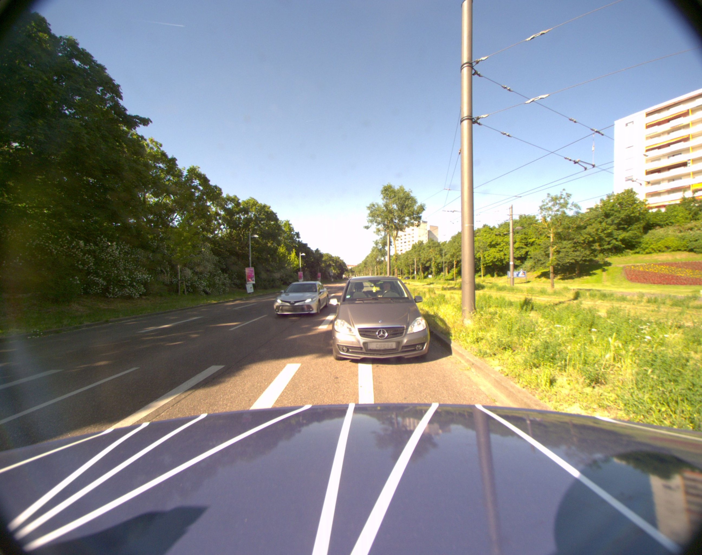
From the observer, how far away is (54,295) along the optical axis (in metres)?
11.8

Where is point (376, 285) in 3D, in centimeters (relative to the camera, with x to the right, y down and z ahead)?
(55, 12, 567)

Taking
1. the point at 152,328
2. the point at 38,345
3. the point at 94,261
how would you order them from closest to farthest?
the point at 38,345
the point at 152,328
the point at 94,261

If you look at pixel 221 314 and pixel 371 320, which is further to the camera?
pixel 221 314

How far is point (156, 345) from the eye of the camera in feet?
22.3

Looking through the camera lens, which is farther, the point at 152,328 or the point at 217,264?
the point at 217,264

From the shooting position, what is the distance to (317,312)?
10183 mm

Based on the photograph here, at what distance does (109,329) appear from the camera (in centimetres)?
958

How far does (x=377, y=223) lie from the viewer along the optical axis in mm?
17911

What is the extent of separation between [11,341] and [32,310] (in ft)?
15.0

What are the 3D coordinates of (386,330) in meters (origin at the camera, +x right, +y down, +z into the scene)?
(0.57, 0.85, 4.15)

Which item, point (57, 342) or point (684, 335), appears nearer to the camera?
point (684, 335)

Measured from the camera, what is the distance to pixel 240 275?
28.6 metres

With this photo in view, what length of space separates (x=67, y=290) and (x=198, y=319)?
649 cm

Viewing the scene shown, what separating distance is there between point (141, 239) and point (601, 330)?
1025 inches

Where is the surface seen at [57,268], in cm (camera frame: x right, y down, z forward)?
(-1472, -60, 1232)

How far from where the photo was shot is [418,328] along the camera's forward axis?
14.4 feet

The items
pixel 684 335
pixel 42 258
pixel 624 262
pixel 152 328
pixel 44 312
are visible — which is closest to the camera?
pixel 684 335

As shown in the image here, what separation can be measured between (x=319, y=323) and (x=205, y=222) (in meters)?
20.7

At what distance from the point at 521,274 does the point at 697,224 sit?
2107cm

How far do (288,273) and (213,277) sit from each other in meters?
22.6

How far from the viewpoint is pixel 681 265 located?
2920 cm

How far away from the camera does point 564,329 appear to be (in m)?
5.63
